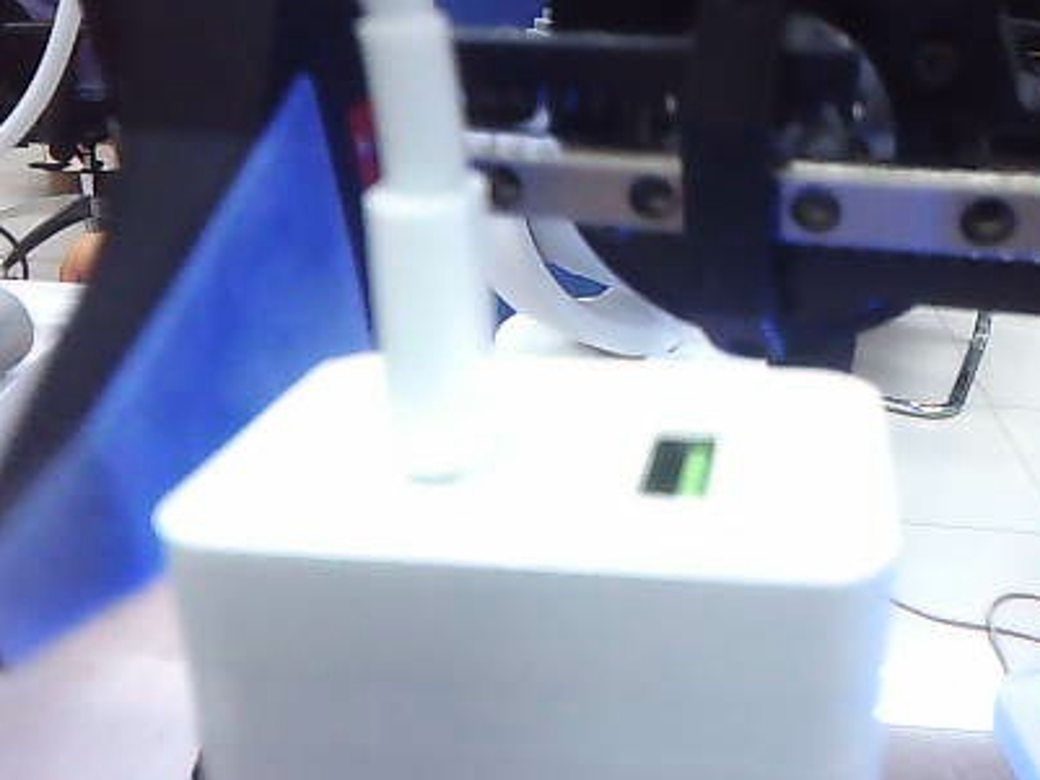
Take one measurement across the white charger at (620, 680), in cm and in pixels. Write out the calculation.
Actual span ~ 3.9 cm
Endpoints: (193, 680), (880, 680)
Apparent span = 880 - 193 = 687 px
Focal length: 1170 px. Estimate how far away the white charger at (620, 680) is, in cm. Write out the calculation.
Depth = focal length * actual span / apparent span = 1170 * 3.9 / 687 = 6.6 cm
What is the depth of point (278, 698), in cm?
6.8
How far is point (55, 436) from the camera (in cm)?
9.2
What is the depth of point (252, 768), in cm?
7.0
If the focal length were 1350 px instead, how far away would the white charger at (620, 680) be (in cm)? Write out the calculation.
Depth = focal length * actual span / apparent span = 1350 * 3.9 / 687 = 7.7 cm
